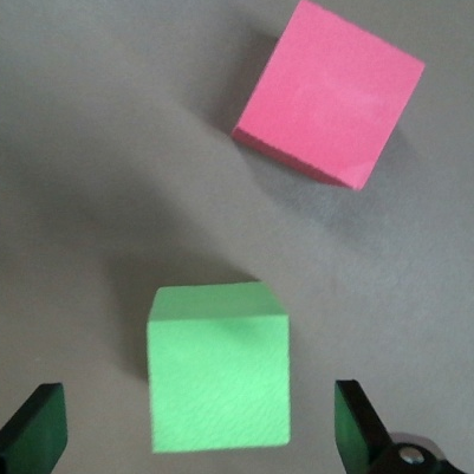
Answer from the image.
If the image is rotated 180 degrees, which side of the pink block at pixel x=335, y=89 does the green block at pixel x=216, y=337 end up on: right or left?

right

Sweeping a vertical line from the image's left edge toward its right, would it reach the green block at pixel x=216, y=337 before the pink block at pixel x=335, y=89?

yes

